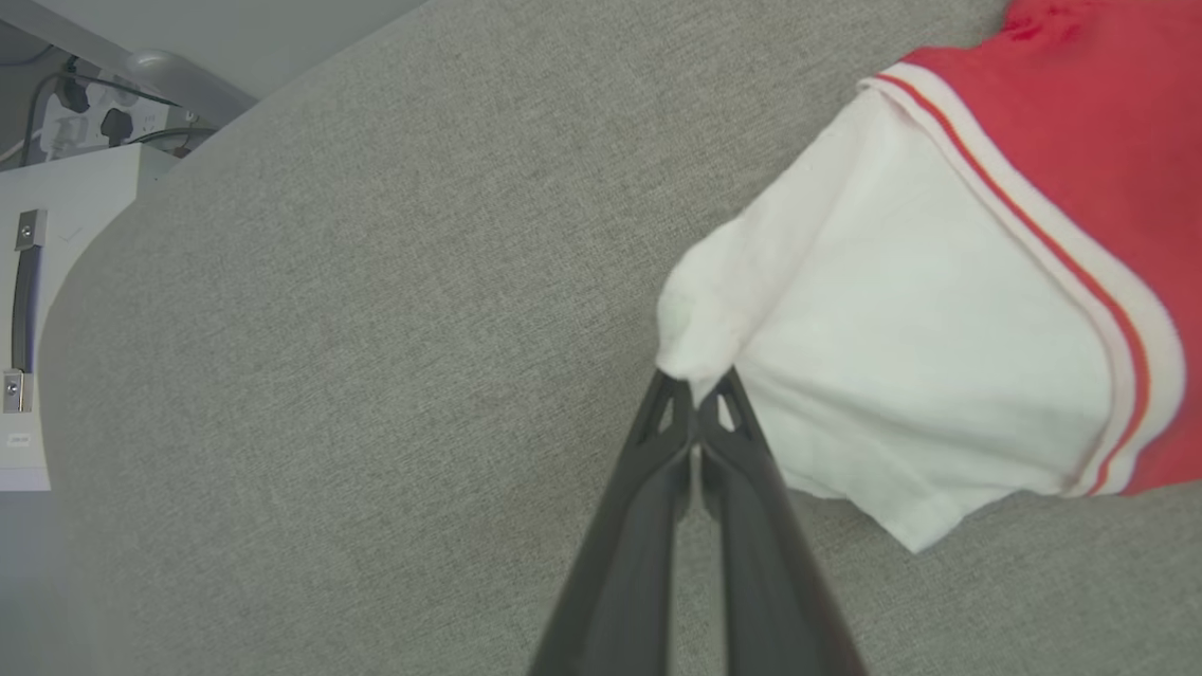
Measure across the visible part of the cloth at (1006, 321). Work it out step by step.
Physical size ≈ 14.7 cm
Opposite edges: (1006, 22), (1006, 492)
Apparent size = 492 - 22 = 470 px
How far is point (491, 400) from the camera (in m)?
0.176
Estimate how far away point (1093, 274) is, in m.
0.141
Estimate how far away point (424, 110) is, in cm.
19.4
